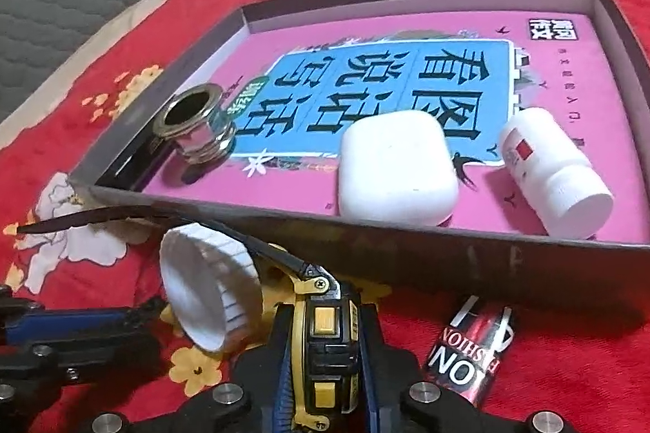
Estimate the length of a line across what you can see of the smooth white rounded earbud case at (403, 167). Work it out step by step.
Real size ≈ 4.3 cm
Opposite edges: (338, 167), (453, 167)
Size in pixels = 453 - 338 = 115 px
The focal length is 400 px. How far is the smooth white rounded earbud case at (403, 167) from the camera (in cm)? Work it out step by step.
Depth = focal length × real size / size in pixels = 400 × 4.3 / 115 = 15.0 cm
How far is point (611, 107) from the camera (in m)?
0.150
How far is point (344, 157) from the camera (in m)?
0.157
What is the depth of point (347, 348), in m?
0.099
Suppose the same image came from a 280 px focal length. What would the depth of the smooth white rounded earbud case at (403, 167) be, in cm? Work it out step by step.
Depth = focal length × real size / size in pixels = 280 × 4.3 / 115 = 10.5 cm
